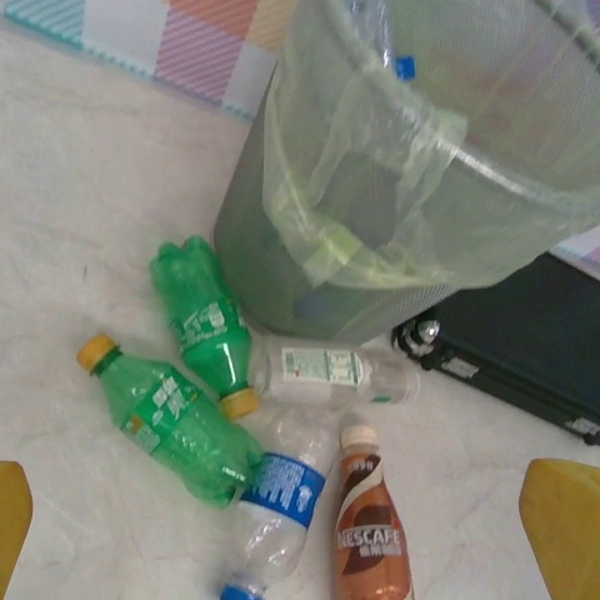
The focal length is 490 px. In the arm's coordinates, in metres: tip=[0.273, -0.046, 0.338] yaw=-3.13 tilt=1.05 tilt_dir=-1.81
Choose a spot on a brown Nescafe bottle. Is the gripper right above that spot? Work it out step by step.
Brown Nescafe bottle: pixel (368, 538)
Where the gripper would land: (94, 566)
Offset right in the picture ~ 0.192 m
Offset up in the picture ~ 0.018 m
Picture right, in the arm's axes = (cos(yaw), sin(yaw)) = (cos(-3.13), sin(-3.13)) = (-1.000, -0.012)
Picture up, in the arm's axes = (-sin(yaw), cos(yaw)) = (0.012, -1.000)
Move = offset right * picture right + offset up * picture up = 0.192 * (-1.000, -0.012) + 0.018 * (0.012, -1.000) = (-0.192, -0.020) m
Goal = tip + move = (0.273, -0.046) + (-0.192, -0.020) = (0.081, -0.066) m
Length of the move = sqrt((-0.192)**2 + (-0.020)**2) = 0.193 m
Lined up (within 0.02 m)? 0.193 >= 0.02, so no
